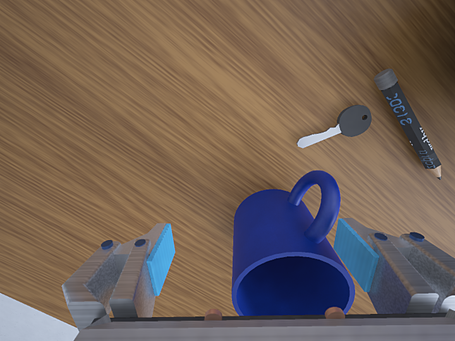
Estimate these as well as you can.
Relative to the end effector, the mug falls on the right.
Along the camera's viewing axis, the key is 15 centimetres out.
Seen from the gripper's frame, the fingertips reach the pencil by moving 12 centimetres to the right, 6 centimetres up and 6 centimetres forward.
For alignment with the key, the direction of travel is right.
